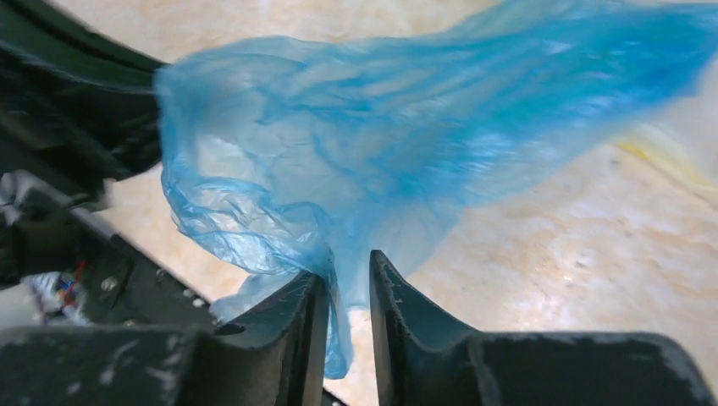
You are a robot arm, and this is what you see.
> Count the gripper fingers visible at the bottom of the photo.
There are two gripper fingers.
> I want the one farther from the camera, the spot at pixel [43, 130] or the spot at pixel [447, 127].
The spot at pixel [447, 127].
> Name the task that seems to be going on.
Picking up a thin plastic item
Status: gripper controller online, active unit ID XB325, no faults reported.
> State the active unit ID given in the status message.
The active unit ID is XB325.
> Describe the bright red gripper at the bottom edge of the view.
The gripper is black, not red.
